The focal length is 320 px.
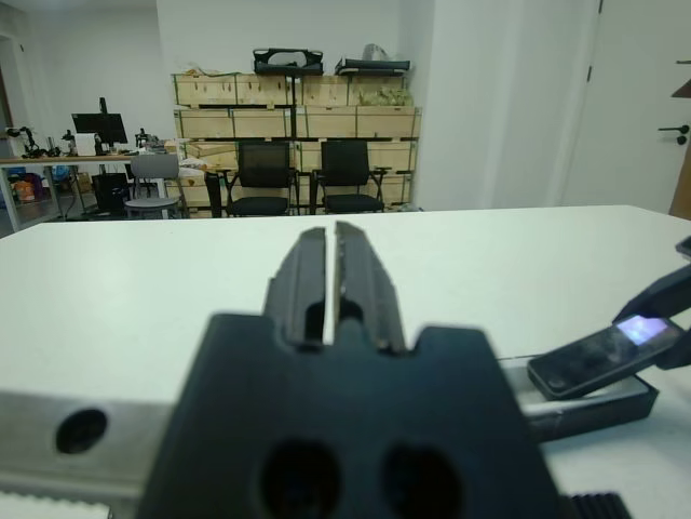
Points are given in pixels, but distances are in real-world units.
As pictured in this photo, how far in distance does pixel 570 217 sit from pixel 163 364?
74.6cm

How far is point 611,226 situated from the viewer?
573 mm

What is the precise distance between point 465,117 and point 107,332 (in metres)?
2.677

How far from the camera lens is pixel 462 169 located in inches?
98.64

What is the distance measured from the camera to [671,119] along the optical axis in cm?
163.9

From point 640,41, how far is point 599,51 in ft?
0.964

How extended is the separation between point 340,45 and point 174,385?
3318 millimetres

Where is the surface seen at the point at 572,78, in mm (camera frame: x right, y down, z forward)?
(1732, -1287, 2206)

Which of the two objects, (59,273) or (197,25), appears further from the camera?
(197,25)

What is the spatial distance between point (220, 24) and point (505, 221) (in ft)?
10.411

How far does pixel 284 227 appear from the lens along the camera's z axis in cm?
60.0

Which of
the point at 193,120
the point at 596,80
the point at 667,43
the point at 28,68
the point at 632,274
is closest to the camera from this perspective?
the point at 632,274

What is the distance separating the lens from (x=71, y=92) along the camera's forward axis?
11.143ft

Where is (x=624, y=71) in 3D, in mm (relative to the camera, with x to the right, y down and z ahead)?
(1818, -1155, 1874)

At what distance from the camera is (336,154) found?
8.176 feet

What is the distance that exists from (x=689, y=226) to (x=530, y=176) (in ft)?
7.116

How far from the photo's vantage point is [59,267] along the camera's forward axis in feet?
1.443

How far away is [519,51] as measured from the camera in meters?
2.182

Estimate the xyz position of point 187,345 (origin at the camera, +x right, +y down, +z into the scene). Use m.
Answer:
(-0.120, 0.072, 0.274)

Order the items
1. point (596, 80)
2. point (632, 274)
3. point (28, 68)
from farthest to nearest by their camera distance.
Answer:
point (28, 68), point (596, 80), point (632, 274)

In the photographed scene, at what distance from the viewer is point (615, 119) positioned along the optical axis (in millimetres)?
1955

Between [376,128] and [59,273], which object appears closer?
[59,273]

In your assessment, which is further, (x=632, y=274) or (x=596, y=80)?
(x=596, y=80)
